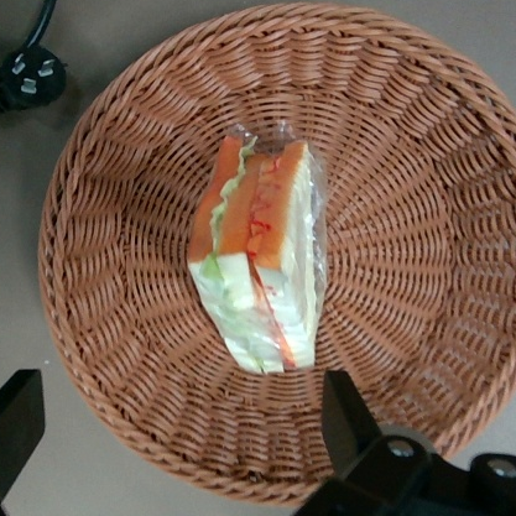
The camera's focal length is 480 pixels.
In a selfie-style mirrored version of this photo, is the basket at (417, 232) on the left side?
Answer: yes
Which side should I shove the basket at (417, 232) from, left or right, so it slides out of the frame across the more distant side edge?
Answer: right
